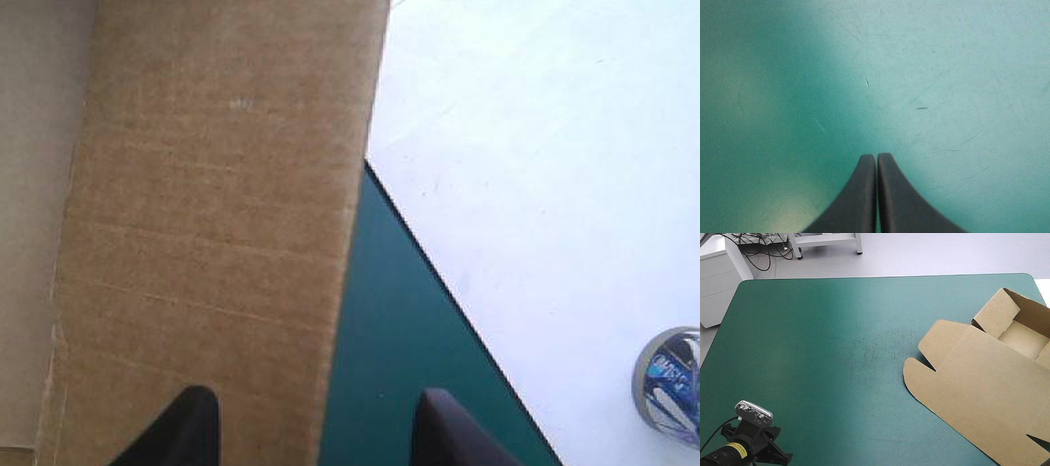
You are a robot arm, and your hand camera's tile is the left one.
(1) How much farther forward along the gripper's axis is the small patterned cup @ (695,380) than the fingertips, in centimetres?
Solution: Approx. 13.6 centimetres
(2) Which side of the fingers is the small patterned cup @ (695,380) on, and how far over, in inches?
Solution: 6.1 inches right
